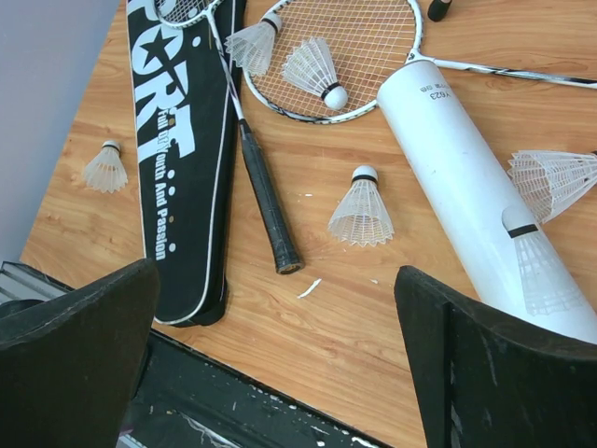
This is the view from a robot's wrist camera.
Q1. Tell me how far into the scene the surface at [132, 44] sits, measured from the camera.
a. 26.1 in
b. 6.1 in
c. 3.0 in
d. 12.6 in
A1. a

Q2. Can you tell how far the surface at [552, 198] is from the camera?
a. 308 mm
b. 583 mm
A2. a

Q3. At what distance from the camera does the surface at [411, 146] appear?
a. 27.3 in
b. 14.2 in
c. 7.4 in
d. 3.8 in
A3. b

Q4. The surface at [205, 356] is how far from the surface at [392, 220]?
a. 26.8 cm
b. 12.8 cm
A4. a

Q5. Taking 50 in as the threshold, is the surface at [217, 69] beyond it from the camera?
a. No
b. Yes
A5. a

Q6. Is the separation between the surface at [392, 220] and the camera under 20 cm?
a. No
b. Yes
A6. a

